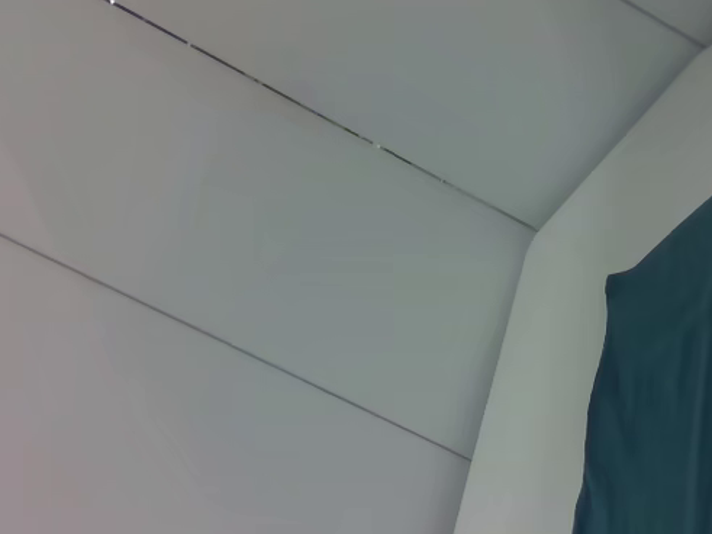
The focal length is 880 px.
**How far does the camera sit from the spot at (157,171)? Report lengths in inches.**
43.2

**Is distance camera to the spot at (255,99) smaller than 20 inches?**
no

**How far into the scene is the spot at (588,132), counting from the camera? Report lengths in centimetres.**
110.5

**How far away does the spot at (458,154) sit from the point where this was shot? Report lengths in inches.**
46.5

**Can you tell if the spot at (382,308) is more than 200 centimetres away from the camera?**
no

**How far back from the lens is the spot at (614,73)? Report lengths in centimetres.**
102.8

